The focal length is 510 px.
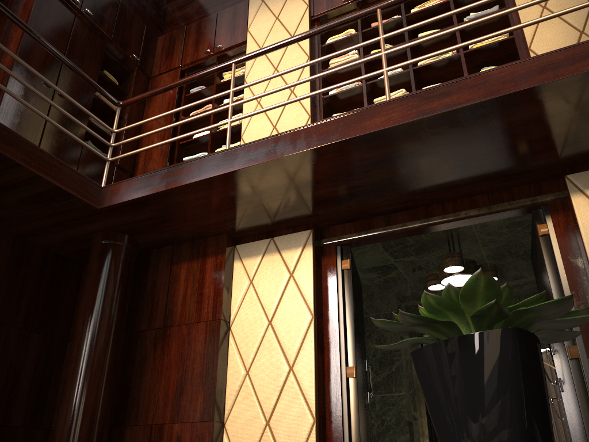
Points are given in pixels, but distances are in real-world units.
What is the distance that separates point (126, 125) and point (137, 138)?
1.22 m

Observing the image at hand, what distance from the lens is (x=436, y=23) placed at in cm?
401

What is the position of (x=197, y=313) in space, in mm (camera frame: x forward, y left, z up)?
(3358, 642, -612)

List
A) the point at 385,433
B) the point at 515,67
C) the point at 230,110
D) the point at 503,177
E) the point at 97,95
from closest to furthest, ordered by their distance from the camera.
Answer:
1. the point at 515,67
2. the point at 503,177
3. the point at 230,110
4. the point at 385,433
5. the point at 97,95

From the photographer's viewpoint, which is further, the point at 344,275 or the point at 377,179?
the point at 344,275

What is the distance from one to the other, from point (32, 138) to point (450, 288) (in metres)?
3.73

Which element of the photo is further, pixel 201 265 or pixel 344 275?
pixel 201 265

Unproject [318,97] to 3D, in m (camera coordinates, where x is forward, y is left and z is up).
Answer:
(3.96, -0.19, 0.96)

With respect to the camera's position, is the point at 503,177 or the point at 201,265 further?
the point at 201,265

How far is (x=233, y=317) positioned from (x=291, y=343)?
0.48 metres

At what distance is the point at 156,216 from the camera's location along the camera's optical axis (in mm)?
3311

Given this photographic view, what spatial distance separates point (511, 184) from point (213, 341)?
6.67ft

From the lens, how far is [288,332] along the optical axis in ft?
10.2

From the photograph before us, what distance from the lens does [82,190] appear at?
10.3 feet

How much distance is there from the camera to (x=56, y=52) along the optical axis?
3221 millimetres

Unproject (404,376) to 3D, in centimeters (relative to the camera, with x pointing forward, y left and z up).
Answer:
(428, -92, -130)

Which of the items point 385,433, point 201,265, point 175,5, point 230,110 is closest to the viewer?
point 230,110

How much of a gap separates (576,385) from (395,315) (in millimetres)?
2363

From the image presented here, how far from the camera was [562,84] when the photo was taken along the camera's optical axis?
222cm

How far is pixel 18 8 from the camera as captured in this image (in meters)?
3.96

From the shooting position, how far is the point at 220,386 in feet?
10.1

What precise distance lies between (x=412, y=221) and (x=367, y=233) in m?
0.30

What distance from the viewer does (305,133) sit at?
107 inches
